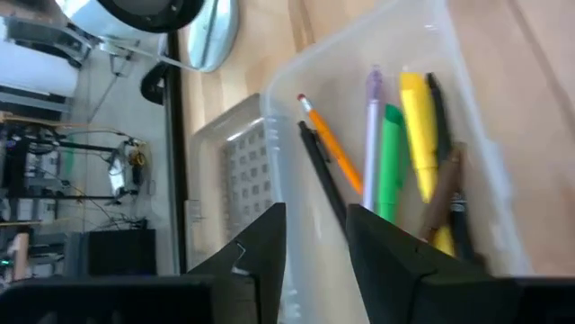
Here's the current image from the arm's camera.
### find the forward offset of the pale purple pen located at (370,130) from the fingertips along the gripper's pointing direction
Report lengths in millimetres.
88mm.

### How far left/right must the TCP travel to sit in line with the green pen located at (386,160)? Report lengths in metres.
Right 0.048m.

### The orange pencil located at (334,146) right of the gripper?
Yes.

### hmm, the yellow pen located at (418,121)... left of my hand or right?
Right.

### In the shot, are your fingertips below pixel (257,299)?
No.

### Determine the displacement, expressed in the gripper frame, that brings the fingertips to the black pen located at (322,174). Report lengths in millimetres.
Right 13mm, then down 24mm, then forward 101mm.

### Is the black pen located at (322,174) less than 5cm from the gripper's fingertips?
No.

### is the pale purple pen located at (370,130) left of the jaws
No.

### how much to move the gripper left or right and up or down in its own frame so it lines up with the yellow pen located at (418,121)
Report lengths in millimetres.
Right 64mm, then up 21mm.

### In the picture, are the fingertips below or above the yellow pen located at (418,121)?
Below.

